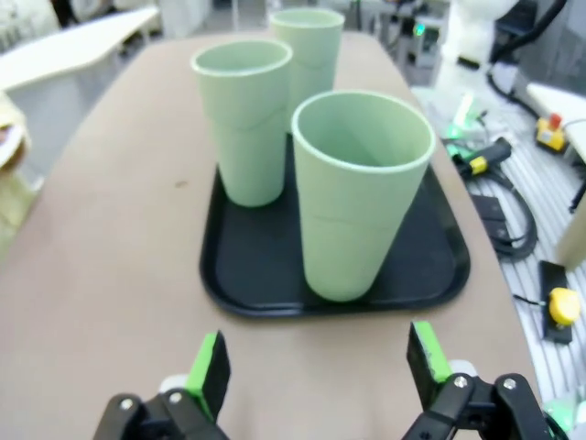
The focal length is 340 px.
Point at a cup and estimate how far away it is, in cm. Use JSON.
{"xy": [364, 144], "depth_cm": 24.1}
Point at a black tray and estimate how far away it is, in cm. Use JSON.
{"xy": [251, 263], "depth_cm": 31.9}
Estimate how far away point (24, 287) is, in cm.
29.3
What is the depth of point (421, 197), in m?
0.374
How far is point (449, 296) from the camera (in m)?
0.281
